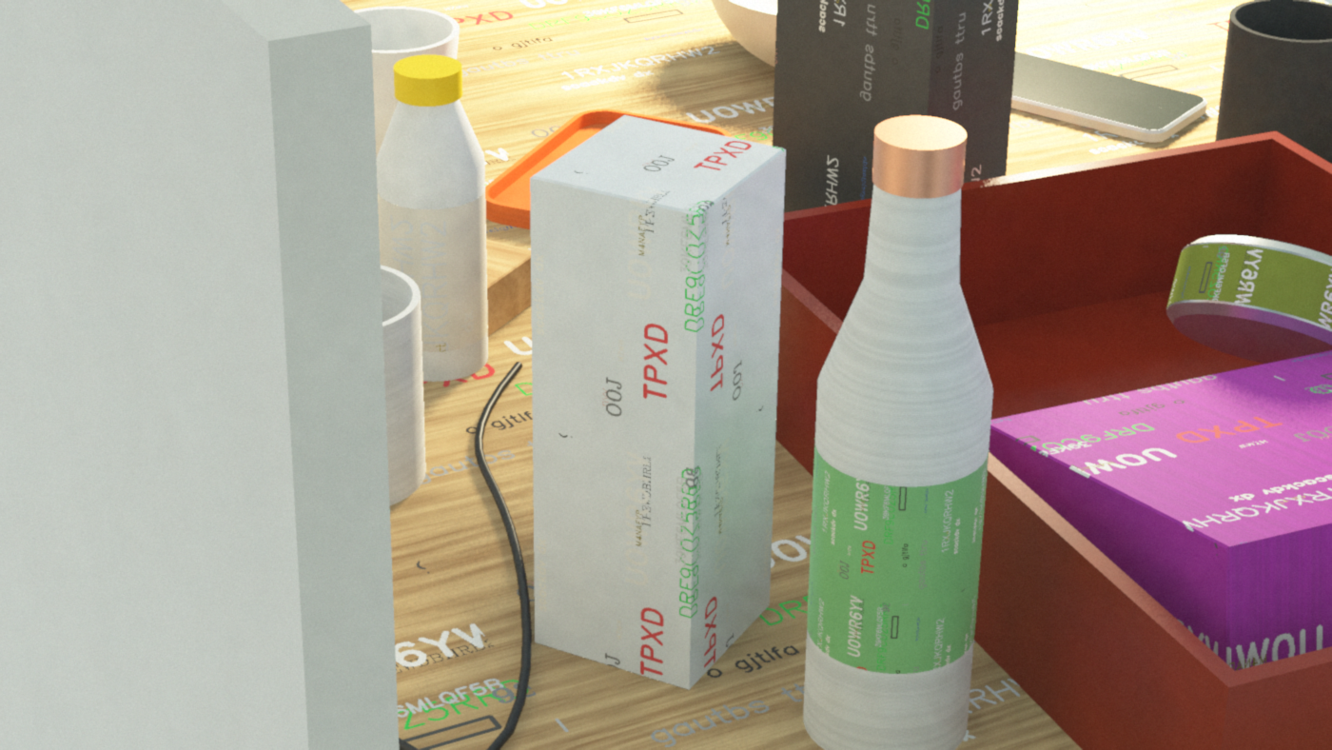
[request] what is distance of the can at <1253, 298> to the camera
Answer in meters.
[reply] The depth is 1.10 metres.
[request] As seen in the photo, which lies farther from the camera: the surface at <1294, 576> or the bottle at <437, 213>?
[reply] Farther: the bottle at <437, 213>
[request] Can you tell me which is farther away, the surface at <1213, 24> or the surface at <989, 345>?
[reply] It would be the surface at <1213, 24>.
[request] The surface at <788, 482> is how far from the camera? Answer in meters.
[reply] About 1.14 metres from the camera.
[request] If I'm looking through this camera, how far away is the surface at <1067, 173>? Answer in meters.
[reply] The surface at <1067, 173> sits about 1.25 metres away.
[request] Tell me the distance from the viewpoint to the surface at <1318, 128>. Answer in meters.
[reply] Depth: 1.44 metres.
[request] How far off is the surface at <387, 57> from whoever took this picture? Answer in meters.
[reply] 1.34 metres.
[request] How far is the surface at <1318, 128> from the bottle at <437, 213>? Answer in meters.
[reply] It's about 0.52 metres.
